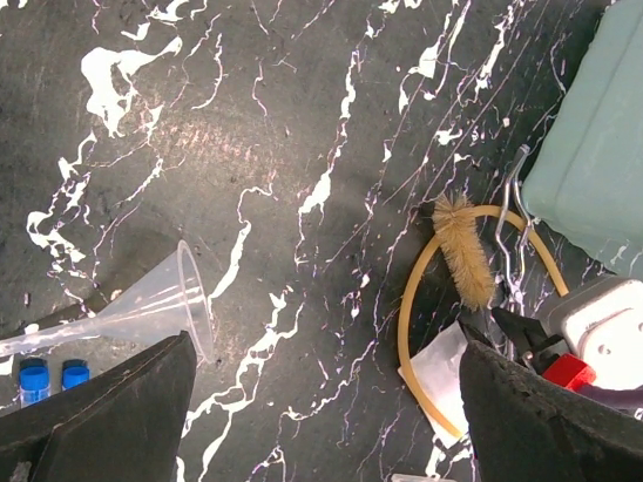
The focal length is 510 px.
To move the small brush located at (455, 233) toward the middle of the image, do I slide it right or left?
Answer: left
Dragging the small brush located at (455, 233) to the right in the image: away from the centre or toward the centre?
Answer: away from the centre
